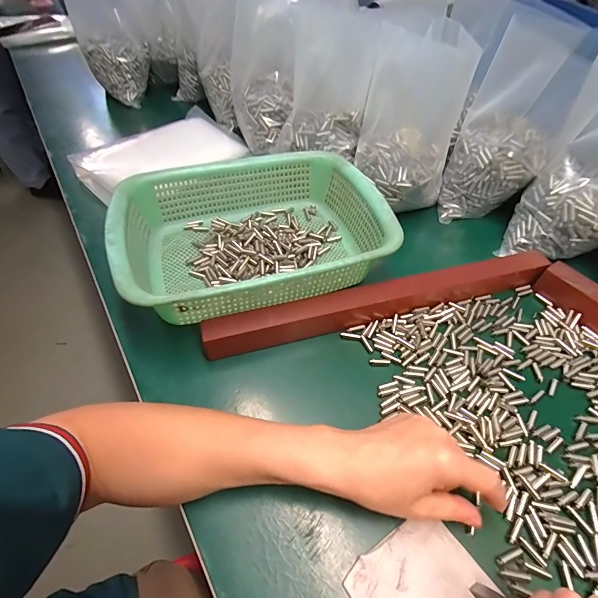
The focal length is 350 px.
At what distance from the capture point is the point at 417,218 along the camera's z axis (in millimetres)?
523

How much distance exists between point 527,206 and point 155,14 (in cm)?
71.4

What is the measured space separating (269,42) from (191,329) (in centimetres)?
46.5

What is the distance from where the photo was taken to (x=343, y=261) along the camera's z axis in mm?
339

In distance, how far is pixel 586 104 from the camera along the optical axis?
15.04 inches

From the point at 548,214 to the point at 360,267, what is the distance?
248mm

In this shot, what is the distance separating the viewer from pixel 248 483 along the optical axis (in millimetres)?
254

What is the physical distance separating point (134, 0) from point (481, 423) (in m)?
0.838

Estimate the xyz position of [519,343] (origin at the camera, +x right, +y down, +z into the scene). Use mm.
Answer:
(236, 48, 371)

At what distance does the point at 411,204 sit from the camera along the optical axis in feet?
1.587

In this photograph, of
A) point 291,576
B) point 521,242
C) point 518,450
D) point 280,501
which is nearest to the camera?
point 291,576

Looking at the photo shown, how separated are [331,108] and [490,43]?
0.680ft

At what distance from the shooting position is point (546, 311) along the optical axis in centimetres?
39.7

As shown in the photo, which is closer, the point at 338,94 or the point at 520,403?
the point at 520,403

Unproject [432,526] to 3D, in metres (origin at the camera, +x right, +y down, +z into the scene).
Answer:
(0.102, 0.174, 0.265)

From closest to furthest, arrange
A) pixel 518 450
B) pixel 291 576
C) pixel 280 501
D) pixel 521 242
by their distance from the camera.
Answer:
pixel 291 576 → pixel 280 501 → pixel 518 450 → pixel 521 242

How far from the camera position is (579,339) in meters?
0.369

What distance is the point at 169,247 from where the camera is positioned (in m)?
0.441

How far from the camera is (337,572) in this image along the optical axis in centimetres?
24.8

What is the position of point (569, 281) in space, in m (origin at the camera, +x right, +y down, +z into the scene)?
(0.296, -0.019, 0.379)

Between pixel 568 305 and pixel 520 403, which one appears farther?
pixel 568 305

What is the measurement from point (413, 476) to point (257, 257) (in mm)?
287

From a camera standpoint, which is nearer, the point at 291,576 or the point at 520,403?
the point at 291,576
